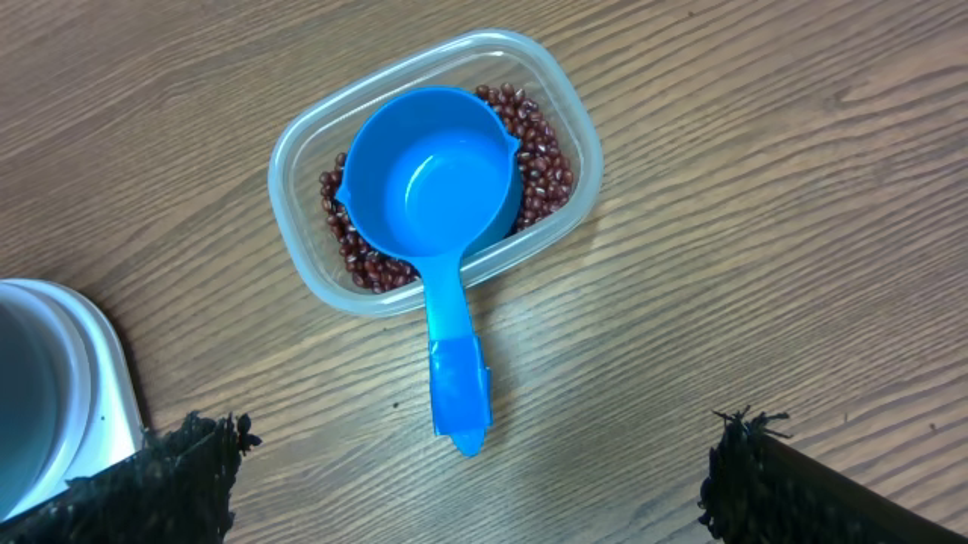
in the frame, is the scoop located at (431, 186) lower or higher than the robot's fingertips Higher.
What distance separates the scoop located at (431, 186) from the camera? 280 millimetres.
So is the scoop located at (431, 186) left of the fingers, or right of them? Left.
